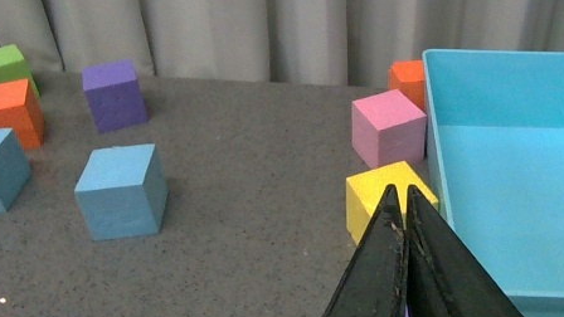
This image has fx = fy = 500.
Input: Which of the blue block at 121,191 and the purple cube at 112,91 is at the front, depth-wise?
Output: blue block
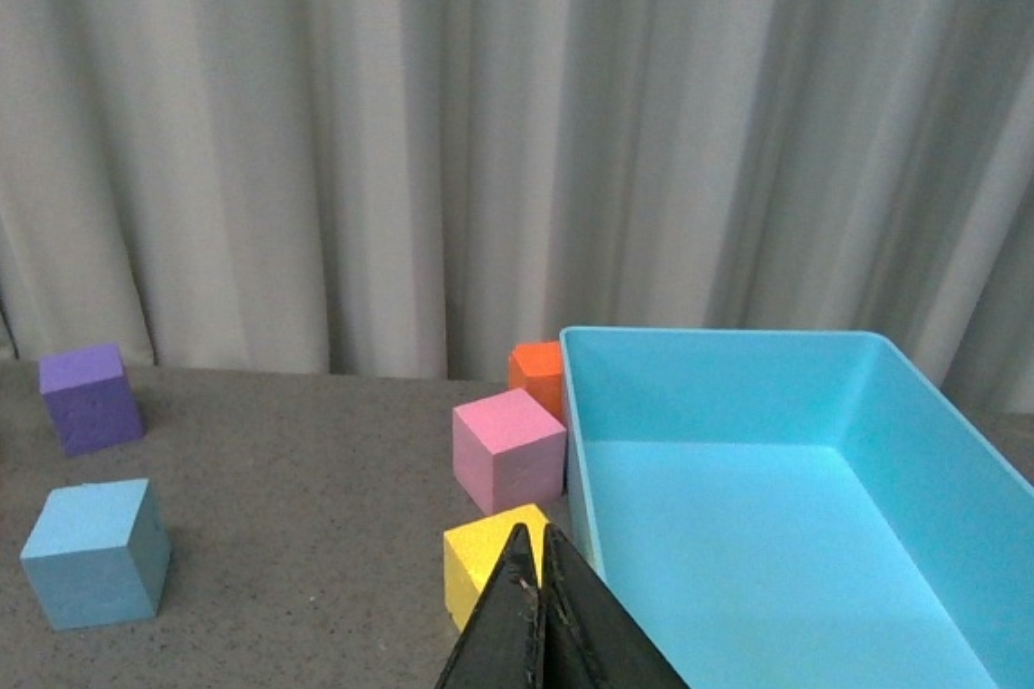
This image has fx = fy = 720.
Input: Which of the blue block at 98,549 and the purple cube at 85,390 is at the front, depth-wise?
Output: blue block
